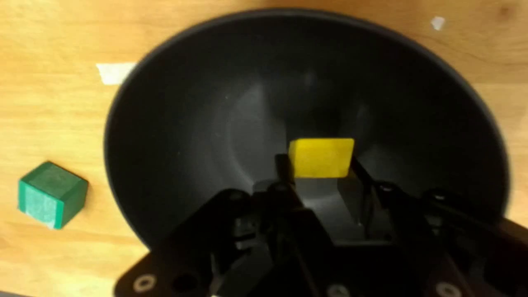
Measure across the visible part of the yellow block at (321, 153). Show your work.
Actual span ≈ 2.0 cm
Edge pixels: (321, 138), (321, 178)
Apparent span = 178 - 138 = 40 px
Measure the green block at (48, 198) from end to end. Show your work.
Actual span ≈ 4.6 cm
Edge pixels: (37, 219), (64, 169)
Apparent span = √((64 - 37)² + (219 - 169)²) = 57 px
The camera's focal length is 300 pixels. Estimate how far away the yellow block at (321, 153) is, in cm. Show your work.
Distance from the camera = focal length · actual span / apparent span = 300 · 2.0 / 40 = 15.0 cm
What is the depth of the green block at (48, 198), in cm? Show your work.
Distance from the camera = focal length · actual span / apparent span = 300 · 4.6 / 57 = 24.2 cm
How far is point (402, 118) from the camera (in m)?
0.15
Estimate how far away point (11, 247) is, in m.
0.34
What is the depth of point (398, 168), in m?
0.17
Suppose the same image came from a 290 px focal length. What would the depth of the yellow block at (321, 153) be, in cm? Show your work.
Distance from the camera = focal length · actual span / apparent span = 290 · 2.0 / 40 = 14.5 cm
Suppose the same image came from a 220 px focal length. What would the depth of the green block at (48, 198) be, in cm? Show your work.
Distance from the camera = focal length · actual span / apparent span = 220 · 4.6 / 57 = 17.8 cm
